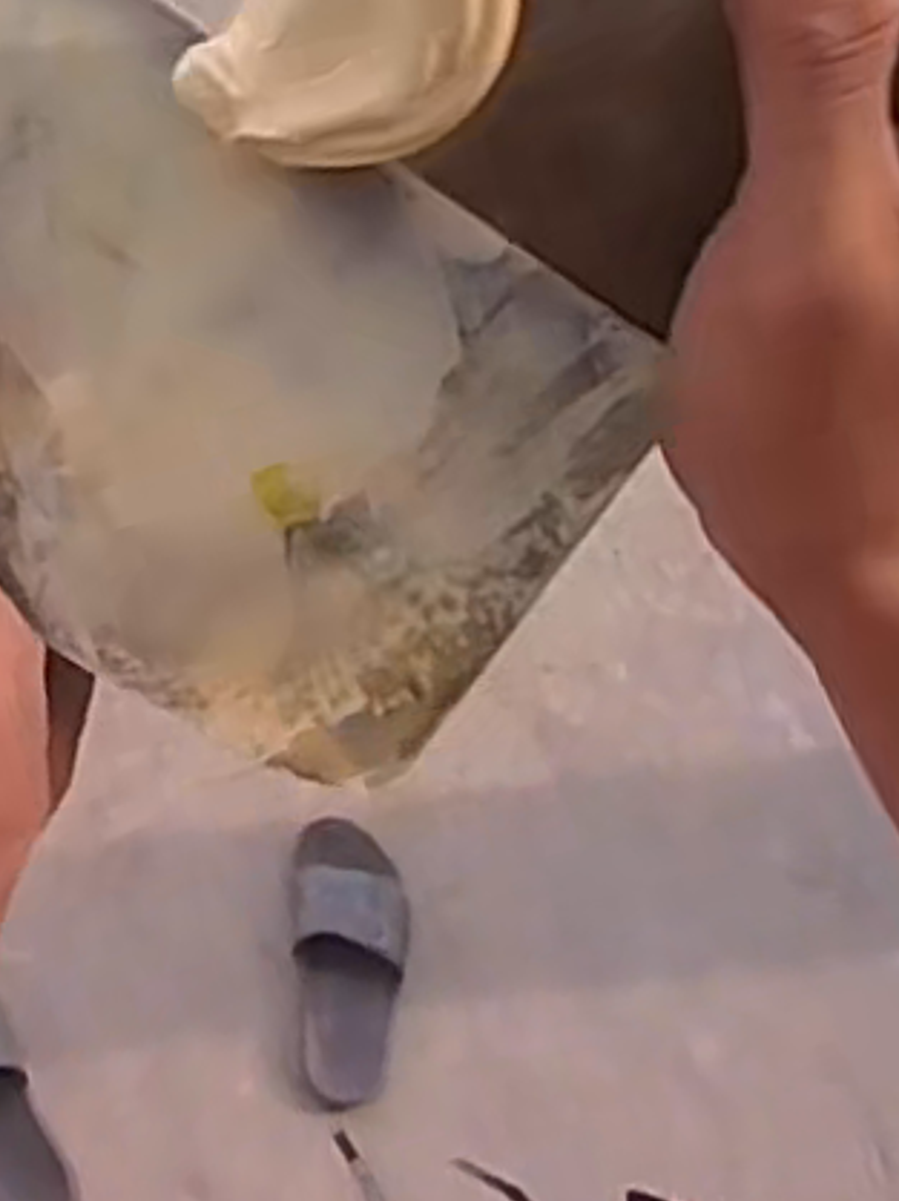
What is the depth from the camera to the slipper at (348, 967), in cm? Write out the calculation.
Edge pixels: (345, 819), (345, 1114)
True size across the view: about 26.5 cm
Size in pixels = 1114 - 819 = 295 px
Focal length: about 1660 px
Distance from the camera = focal length * true size / size in pixels = 1660 * 26.5 / 295 = 149.1 cm
